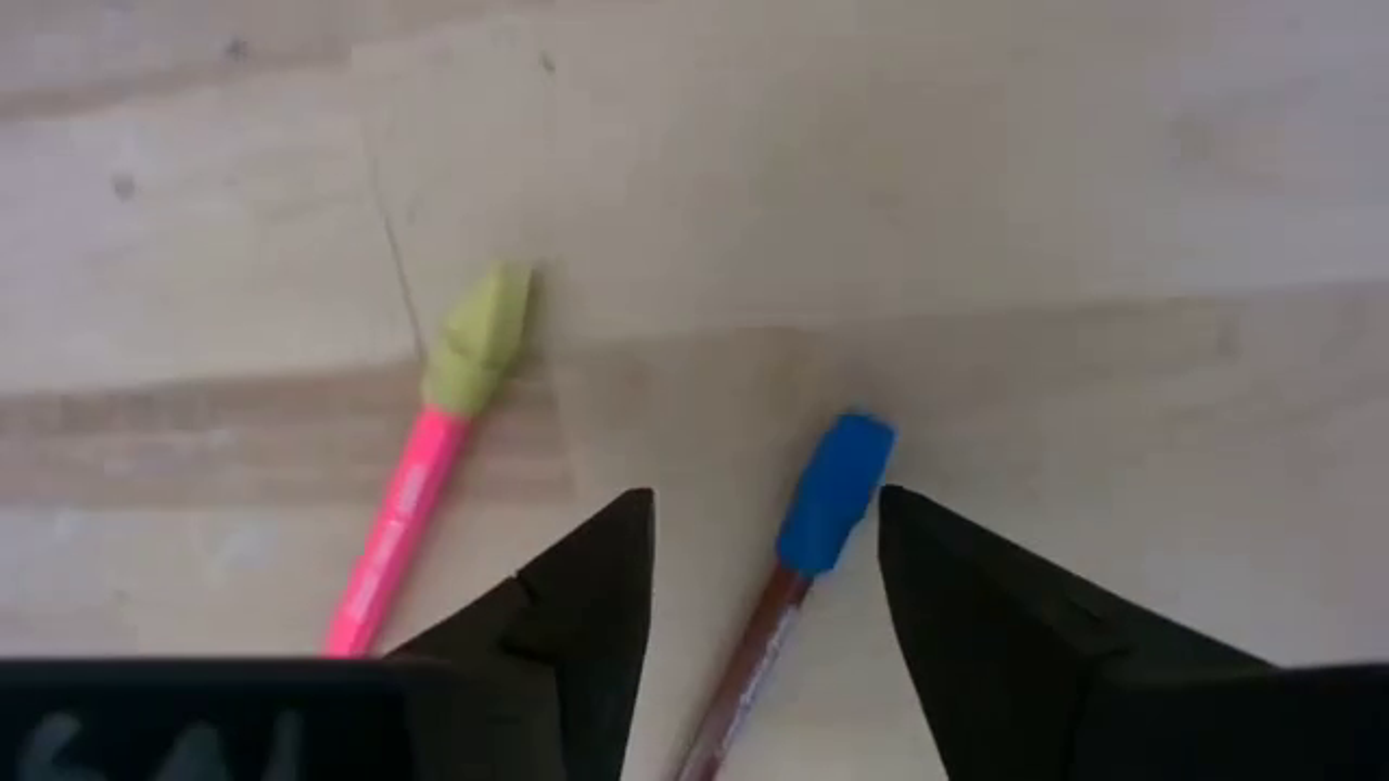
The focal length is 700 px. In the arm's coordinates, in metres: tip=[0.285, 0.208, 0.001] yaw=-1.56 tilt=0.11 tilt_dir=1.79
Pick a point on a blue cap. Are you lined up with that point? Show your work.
Blue cap: pixel (847, 467)
Where the gripper would land: (767, 487)
Offset right in the picture ~ 0.013 m
Offset up in the picture ~ 0.006 m
Picture right, in the arm's axes = (cos(yaw), sin(yaw)) = (cos(-1.56), sin(-1.56)) = (0.011, -1.000)
Picture up, in the arm's axes = (-sin(yaw), cos(yaw)) = (1.000, 0.011)
Move = offset right * picture right + offset up * picture up = 0.013 * (0.011, -1.000) + 0.006 * (1.000, 0.011) = (0.006, -0.013) m
Target = tip + move = (0.285, 0.208) + (0.006, -0.013) = (0.291, 0.195) m
Distance to move = sqrt(0.006**2 + (-0.013)**2) = 0.014 m
Lined up (within 0.02 m)? 0.014 < 0.02, so yes
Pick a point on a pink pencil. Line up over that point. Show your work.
Pink pencil: pixel (474, 350)
Where the gripper would land: (767, 487)
Offset right in the picture ~ -0.048 m
Offset up in the picture ~ 0.023 m
Picture right, in the arm's axes = (cos(yaw), sin(yaw)) = (cos(-1.56), sin(-1.56)) = (0.011, -1.000)
Picture up, in the arm's axes = (-sin(yaw), cos(yaw)) = (1.000, 0.011)
Move = offset right * picture right + offset up * picture up = -0.048 * (0.011, -1.000) + 0.023 * (1.000, 0.011) = (0.022, 0.048) m
Target = tip + move = (0.285, 0.208) + (0.022, 0.048) = (0.307, 0.256) m
Distance to move = sqrt(0.022**2 + 0.048**2) = 0.053 m
Lined up before the move (within 0.02 m)? 0.053 >= 0.02, so no
